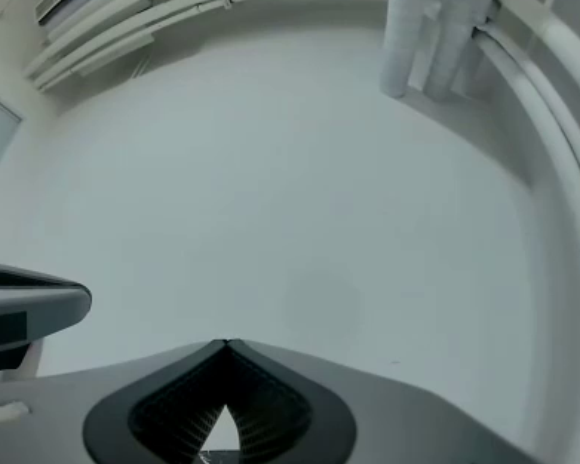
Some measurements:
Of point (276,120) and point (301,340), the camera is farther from point (276,120).
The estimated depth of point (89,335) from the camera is 59.0 centimetres.
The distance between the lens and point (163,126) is 92.2 centimetres.
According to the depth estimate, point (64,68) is 96.2 centimetres from the camera.
